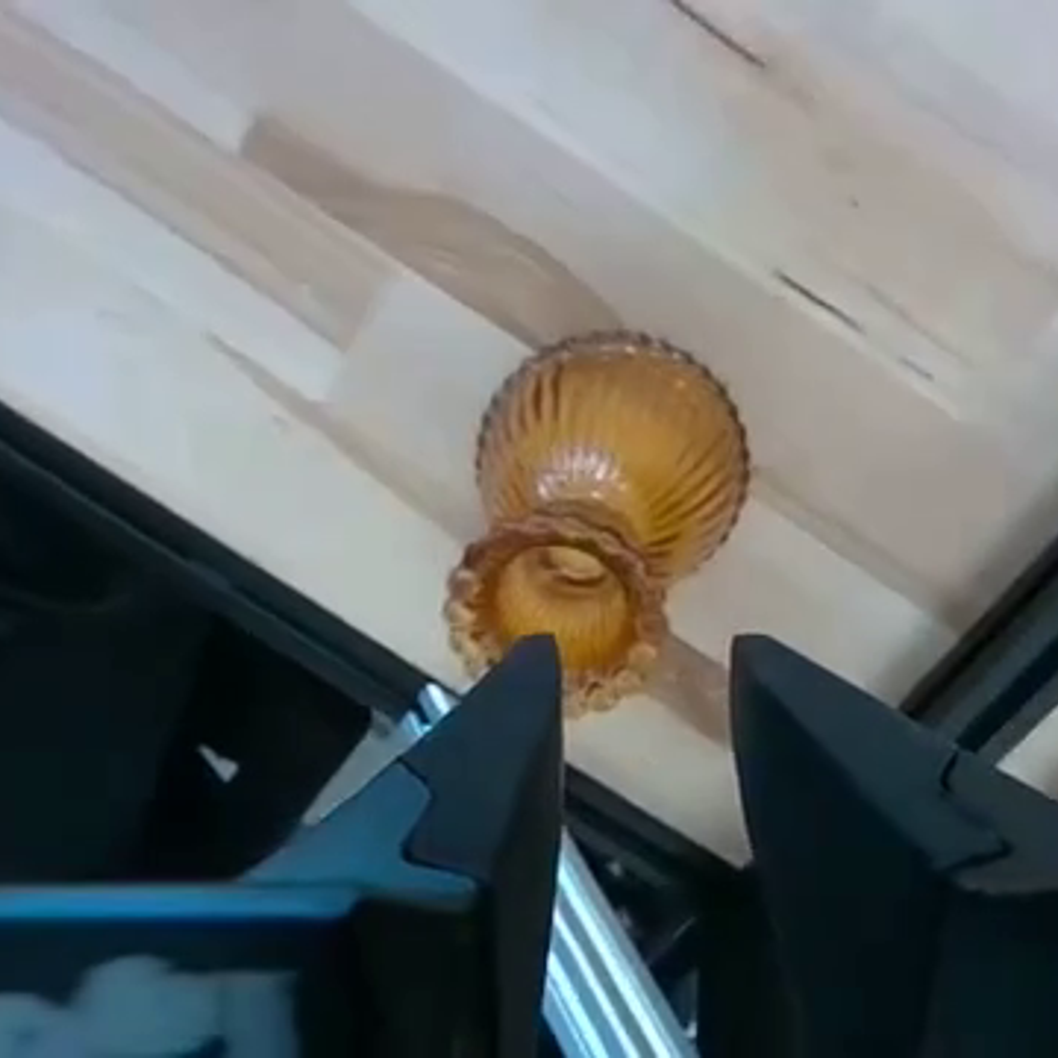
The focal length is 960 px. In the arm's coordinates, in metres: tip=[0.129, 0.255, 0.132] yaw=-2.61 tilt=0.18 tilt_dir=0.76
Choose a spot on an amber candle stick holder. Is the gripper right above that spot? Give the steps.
Amber candle stick holder: at (609, 445)
Where the gripper would land: (718, 400)
Error right in the picture: about -0.022 m
Error up in the picture: about -0.004 m
Picture right, in the arm's axes = (cos(yaw), sin(yaw)) = (cos(-2.61), sin(-2.61)) = (-0.862, -0.507)
Picture up, in the arm's axes = (-sin(yaw), cos(yaw)) = (0.507, -0.862)
Move = error right * picture right + error up * picture up = -0.022 * (-0.862, -0.507) + (-0.004) * (0.507, -0.862) = (0.017, 0.015) m
New position = tip + move = (0.129, 0.255) + (0.017, 0.015) = (0.146, 0.270) m
Length of the move = sqrt(0.017^2 + 0.015^2) = 0.023 m
Lined up (within 0.02 m)? 0.023 >= 0.02, so no
